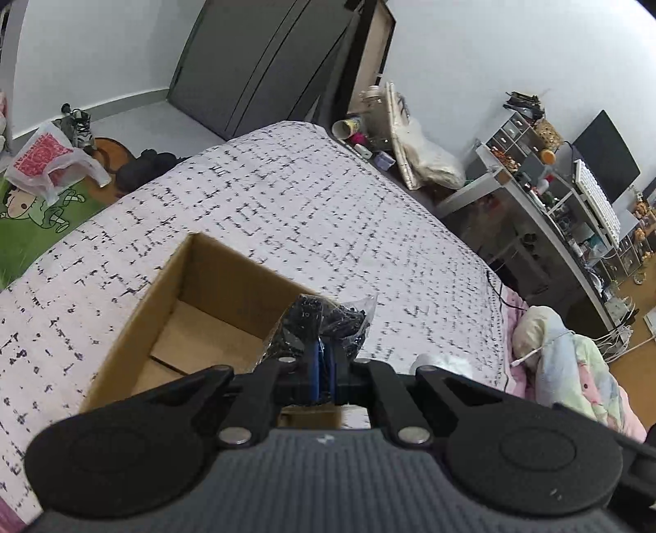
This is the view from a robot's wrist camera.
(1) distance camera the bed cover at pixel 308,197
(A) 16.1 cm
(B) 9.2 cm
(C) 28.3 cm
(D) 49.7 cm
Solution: (D) 49.7 cm
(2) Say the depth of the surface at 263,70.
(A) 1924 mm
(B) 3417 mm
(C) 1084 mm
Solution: (C) 1084 mm
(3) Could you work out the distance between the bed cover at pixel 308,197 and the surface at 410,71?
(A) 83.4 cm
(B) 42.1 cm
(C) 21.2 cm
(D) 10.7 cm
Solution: (A) 83.4 cm
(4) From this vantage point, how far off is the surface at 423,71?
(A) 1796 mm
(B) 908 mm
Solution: (B) 908 mm
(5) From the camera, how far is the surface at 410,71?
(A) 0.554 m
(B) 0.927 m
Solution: (B) 0.927 m
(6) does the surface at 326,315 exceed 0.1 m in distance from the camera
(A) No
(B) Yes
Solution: (B) Yes
